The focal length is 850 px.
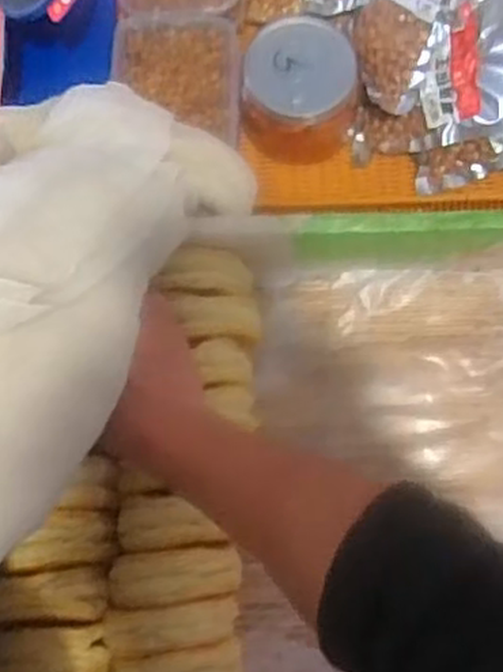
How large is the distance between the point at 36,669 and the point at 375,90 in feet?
1.739

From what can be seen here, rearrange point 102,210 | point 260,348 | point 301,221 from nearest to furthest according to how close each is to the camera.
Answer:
point 102,210
point 301,221
point 260,348

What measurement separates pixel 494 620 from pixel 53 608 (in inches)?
15.30

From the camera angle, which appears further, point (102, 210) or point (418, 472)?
point (418, 472)

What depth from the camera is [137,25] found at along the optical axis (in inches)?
29.74

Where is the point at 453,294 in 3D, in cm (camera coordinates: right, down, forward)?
(18.6, -3.9, 75.9)

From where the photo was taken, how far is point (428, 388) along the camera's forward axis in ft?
2.439

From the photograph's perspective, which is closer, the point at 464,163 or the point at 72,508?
the point at 72,508

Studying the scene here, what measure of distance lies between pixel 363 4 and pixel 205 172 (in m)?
0.242

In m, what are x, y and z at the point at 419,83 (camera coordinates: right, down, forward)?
(0.149, -0.224, 0.722)

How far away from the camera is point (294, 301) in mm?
758

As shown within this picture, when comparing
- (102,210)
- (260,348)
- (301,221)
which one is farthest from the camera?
(260,348)

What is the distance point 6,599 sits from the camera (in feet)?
2.122

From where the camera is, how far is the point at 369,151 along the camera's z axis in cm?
77.8

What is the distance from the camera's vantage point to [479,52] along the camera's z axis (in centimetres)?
71.1

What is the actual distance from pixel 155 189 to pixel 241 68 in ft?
0.744

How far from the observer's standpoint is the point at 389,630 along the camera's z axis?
395 millimetres

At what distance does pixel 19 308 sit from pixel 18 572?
0.837 feet

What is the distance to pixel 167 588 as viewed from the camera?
0.644m

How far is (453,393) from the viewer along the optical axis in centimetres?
73.4

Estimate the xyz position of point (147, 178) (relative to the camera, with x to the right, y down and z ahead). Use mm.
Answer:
(-70, -109, 582)

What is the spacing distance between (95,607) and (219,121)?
402 mm
